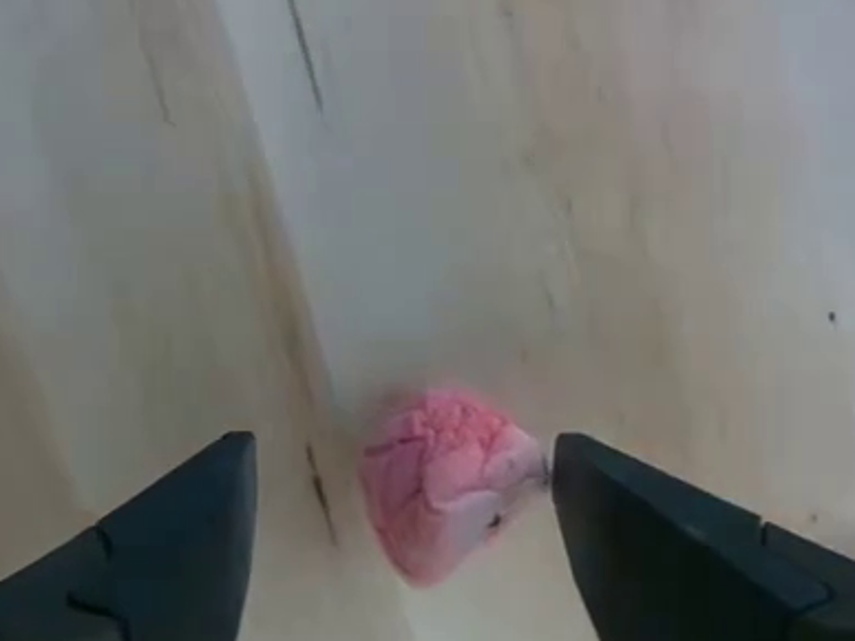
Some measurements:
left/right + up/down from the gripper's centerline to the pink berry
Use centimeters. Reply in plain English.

Translate 0.2 cm right and 0.3 cm down.

